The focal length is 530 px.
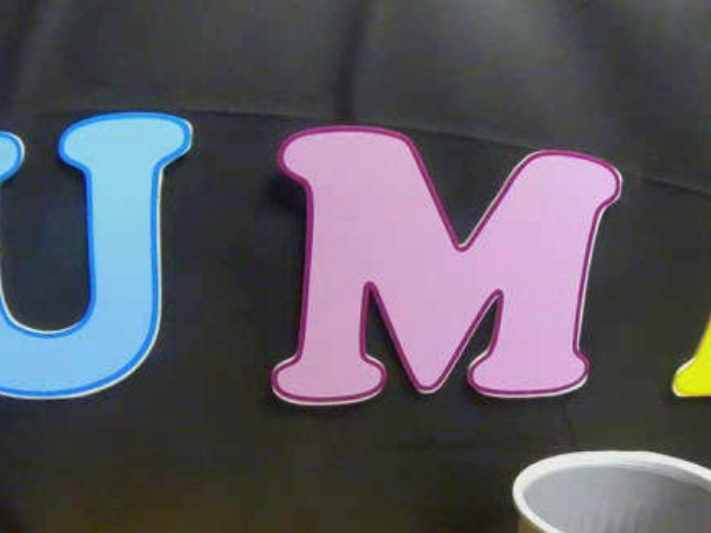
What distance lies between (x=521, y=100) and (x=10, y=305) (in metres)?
0.538

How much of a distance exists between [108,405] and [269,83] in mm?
378

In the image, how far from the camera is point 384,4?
0.440m

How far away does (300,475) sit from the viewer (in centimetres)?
52.4

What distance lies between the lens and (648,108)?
1.629 feet

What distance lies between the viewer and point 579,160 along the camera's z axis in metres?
0.489

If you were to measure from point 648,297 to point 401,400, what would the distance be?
1.031ft

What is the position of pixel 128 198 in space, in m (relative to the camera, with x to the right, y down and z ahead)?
(-0.203, -0.075, 0.434)

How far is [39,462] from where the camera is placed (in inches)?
18.62

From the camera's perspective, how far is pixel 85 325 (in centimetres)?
44.6

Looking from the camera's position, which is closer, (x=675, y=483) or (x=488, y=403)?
(x=675, y=483)

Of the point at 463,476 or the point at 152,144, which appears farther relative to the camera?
the point at 463,476

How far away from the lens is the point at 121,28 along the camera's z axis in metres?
0.405

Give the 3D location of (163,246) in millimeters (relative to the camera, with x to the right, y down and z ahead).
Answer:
(-173, -25, 452)

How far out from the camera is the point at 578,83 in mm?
478

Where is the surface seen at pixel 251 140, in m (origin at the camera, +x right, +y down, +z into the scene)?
(-0.093, -0.128, 0.446)

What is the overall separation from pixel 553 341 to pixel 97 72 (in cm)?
55.1

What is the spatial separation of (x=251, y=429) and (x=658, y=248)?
0.501 meters

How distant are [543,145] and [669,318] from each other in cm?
28.6

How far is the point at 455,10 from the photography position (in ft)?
1.479
